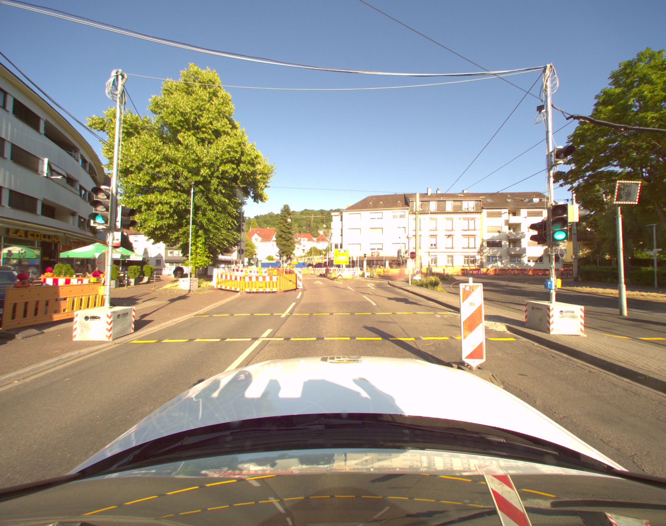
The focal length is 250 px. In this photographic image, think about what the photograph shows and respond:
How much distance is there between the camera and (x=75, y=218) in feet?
68.2

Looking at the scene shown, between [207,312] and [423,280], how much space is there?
1492 cm

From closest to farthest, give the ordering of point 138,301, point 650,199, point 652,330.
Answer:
1. point 652,330
2. point 138,301
3. point 650,199

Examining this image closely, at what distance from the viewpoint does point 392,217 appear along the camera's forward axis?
1867 inches

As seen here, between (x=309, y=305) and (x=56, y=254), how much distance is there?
2119 centimetres

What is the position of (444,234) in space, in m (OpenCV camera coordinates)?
(19.79, -4.99, 46.04)

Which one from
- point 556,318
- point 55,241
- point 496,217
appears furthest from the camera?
point 496,217

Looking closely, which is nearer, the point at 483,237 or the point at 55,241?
the point at 55,241

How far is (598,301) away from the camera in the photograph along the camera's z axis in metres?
11.7

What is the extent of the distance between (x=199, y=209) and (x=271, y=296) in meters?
7.43

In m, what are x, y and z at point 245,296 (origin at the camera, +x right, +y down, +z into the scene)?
(-4.93, 1.84, 13.35)

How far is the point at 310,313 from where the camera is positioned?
807 centimetres

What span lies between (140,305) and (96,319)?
5177mm

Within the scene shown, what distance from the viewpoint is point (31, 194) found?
15.6m

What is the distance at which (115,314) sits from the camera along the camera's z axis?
5.44 meters

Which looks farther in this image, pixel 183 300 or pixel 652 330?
pixel 183 300

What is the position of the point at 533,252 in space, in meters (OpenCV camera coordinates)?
(35.22, -1.53, 44.75)

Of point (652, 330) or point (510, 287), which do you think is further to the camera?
point (510, 287)

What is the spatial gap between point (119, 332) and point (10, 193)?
1710 centimetres

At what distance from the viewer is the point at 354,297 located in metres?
12.2

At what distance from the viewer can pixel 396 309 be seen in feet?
28.1

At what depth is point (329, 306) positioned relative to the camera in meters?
9.52

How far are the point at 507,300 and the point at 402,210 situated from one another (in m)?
37.1
